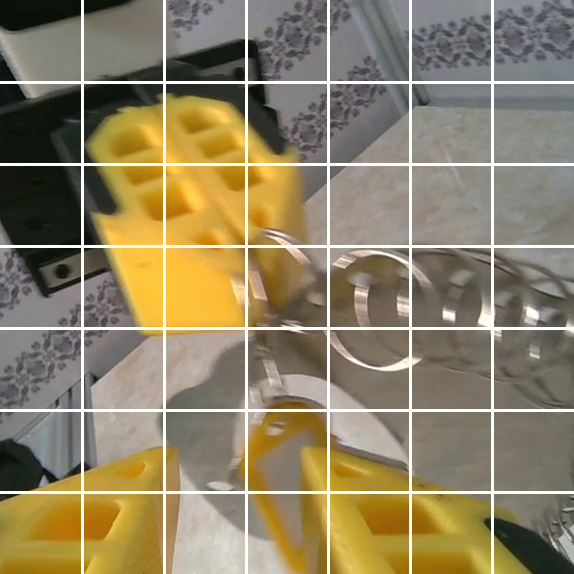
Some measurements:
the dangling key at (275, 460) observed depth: 10cm
